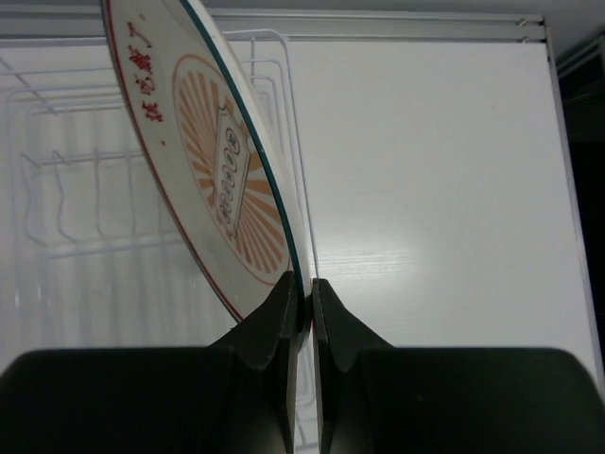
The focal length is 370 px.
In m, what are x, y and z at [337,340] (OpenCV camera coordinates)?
(0.006, 0.024, 0.084)

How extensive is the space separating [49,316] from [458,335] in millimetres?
492

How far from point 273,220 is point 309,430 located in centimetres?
35.9

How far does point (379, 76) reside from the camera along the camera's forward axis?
50.7cm

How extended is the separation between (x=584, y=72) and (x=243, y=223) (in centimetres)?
81.0

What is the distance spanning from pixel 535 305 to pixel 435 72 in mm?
351

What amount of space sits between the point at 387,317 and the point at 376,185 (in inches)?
6.68

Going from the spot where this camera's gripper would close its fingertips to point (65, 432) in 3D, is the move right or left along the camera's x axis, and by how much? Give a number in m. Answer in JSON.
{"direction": "left", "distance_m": 0.017}

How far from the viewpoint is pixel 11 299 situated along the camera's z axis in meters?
0.410

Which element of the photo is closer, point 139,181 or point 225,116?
point 225,116

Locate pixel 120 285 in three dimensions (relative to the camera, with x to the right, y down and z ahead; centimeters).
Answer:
(-21.9, 6.2, 42.8)

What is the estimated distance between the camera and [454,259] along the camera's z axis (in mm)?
493

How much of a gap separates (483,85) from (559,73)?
0.372 m

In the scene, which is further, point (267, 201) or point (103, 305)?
point (103, 305)

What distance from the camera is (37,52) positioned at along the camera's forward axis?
0.445 metres

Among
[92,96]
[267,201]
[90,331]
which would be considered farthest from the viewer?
[92,96]

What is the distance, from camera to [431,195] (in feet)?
1.636

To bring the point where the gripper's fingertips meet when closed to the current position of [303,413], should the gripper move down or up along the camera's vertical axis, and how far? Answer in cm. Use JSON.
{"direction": "down", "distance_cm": 19.5}

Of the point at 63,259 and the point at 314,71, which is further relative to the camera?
the point at 314,71

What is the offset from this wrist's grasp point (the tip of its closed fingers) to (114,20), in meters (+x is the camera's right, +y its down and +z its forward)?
(-0.100, -0.133, 0.046)

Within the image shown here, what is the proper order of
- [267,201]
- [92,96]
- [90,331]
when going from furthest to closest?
[92,96] → [90,331] → [267,201]

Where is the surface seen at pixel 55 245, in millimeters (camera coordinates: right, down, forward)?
(-292, 16, 422)

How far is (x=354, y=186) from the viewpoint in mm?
484

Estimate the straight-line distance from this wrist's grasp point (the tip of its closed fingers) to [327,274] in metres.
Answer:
0.319

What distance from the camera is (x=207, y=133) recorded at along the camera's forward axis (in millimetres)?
201

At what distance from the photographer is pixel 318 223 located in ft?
1.546

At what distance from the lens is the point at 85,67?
1.477 feet
